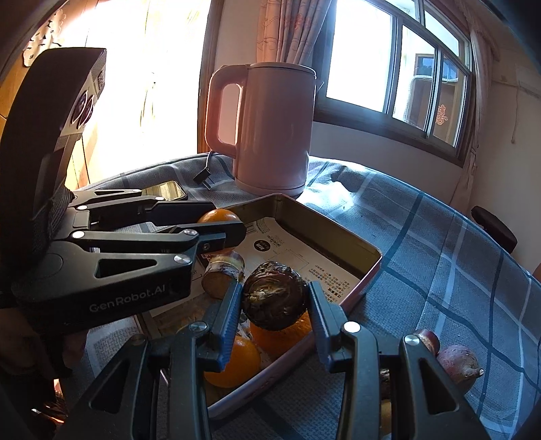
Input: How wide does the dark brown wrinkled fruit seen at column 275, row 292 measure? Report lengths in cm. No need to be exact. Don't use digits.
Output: Four centimetres.
